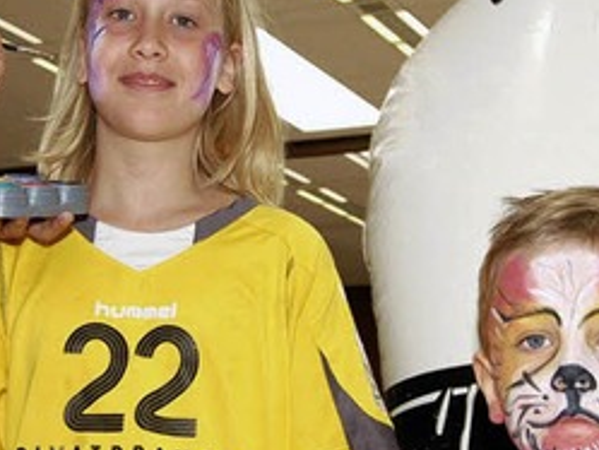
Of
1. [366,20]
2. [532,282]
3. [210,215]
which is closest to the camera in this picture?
[532,282]

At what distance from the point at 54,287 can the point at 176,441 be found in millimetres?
270

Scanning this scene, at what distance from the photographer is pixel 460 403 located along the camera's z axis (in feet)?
7.83

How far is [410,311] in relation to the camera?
248cm

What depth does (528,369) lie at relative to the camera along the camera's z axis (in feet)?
5.87

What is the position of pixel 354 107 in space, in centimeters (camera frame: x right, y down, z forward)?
(34, -73, 1057)

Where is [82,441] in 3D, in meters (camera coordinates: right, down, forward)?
(-0.26, 0.26, 2.04)

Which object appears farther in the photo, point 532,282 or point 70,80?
point 70,80

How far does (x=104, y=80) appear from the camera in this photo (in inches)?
87.9

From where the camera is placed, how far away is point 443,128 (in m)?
2.45

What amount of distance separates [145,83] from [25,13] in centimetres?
647

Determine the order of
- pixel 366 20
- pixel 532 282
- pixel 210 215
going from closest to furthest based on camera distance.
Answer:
pixel 532 282 → pixel 210 215 → pixel 366 20

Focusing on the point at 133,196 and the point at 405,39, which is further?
the point at 405,39

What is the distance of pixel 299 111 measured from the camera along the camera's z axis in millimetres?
10682

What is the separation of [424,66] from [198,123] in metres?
0.38

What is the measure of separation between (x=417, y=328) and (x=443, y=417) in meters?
0.14

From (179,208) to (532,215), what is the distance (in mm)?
574

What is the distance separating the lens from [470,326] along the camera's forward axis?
241cm

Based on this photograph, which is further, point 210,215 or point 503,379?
point 210,215

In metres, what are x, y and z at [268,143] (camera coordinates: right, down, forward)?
(-0.04, -0.12, 2.41)

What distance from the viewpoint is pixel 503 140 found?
2.39 m

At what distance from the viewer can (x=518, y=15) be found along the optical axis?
2448 mm

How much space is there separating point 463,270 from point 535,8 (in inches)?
15.3
